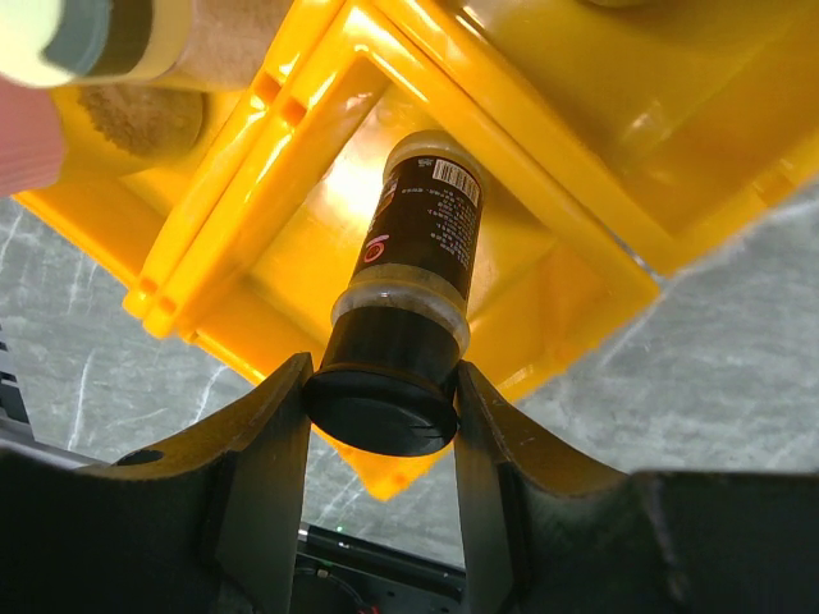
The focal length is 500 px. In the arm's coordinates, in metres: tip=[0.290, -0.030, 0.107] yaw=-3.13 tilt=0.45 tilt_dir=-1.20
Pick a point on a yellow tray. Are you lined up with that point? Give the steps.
Yellow tray: pixel (618, 133)
Going straight down, the gripper lands at: (387, 369)
Gap right in the picture ≈ 0.073 m
Gap up in the picture ≈ 0.058 m
Picture right, in the arm's axes = (cos(yaw), sin(yaw)) = (cos(-3.13), sin(-3.13)) = (-1.000, -0.012)
Picture up, in the arm's axes = (-sin(yaw), cos(yaw)) = (0.012, -1.000)
Move = gap right × picture right + gap up × picture up = 0.073 × (-1.000, -0.012) + 0.058 × (0.012, -1.000) = (-0.072, -0.059) m
Goal = tip + move = (0.290, -0.030) + (-0.072, -0.059) = (0.218, -0.089) m
Length of the move = √((-0.072)² + (-0.059)²) = 0.093 m
Lined up (within 0.02 m)? 0.093 ≥ 0.02, so no
